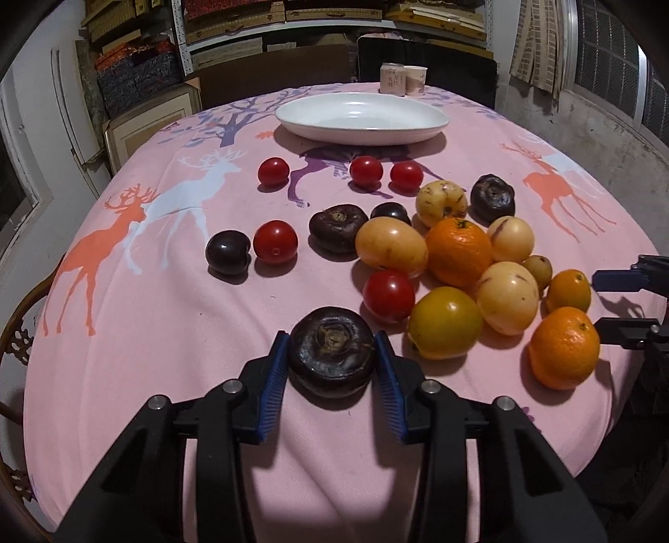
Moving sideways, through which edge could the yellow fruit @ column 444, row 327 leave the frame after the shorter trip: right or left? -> right
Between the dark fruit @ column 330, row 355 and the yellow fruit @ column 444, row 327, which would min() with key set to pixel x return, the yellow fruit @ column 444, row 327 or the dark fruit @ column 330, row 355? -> the dark fruit
